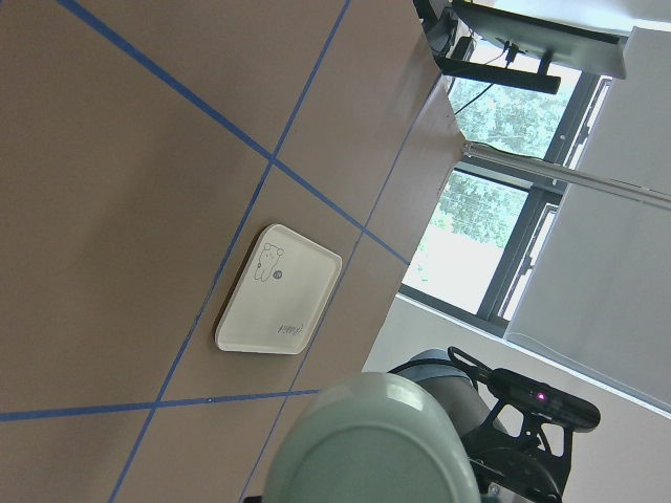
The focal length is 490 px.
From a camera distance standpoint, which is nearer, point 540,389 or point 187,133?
point 540,389

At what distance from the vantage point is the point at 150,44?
1.616ft

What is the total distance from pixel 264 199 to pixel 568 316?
1998mm

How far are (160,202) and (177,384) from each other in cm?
30.0

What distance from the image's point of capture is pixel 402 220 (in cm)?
124.4

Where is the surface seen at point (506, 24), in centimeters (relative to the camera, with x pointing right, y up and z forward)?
(33.5, 44.8, 95.0)

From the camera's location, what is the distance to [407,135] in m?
1.079

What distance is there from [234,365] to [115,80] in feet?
1.690

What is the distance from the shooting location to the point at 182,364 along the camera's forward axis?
0.725m

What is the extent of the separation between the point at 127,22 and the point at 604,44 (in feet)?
2.666

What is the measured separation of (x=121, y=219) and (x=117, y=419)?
0.289 m

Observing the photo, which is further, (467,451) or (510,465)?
(467,451)

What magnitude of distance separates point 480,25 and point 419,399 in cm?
104.3

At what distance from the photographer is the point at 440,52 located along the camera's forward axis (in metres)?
1.220

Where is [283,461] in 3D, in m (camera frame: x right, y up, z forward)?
(-0.015, -0.062, 0.144)

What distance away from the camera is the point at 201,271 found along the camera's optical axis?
683mm

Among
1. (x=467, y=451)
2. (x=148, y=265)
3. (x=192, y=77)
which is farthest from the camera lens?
(x=148, y=265)

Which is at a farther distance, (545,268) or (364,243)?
(545,268)

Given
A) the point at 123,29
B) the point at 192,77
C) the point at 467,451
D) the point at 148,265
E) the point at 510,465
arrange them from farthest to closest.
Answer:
the point at 148,265 → the point at 192,77 → the point at 123,29 → the point at 467,451 → the point at 510,465

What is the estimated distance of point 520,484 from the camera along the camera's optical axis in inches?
14.01

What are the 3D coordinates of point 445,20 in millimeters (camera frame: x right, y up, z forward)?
(260, 554, 1153)

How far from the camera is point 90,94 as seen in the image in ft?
1.511

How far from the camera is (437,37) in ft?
3.852
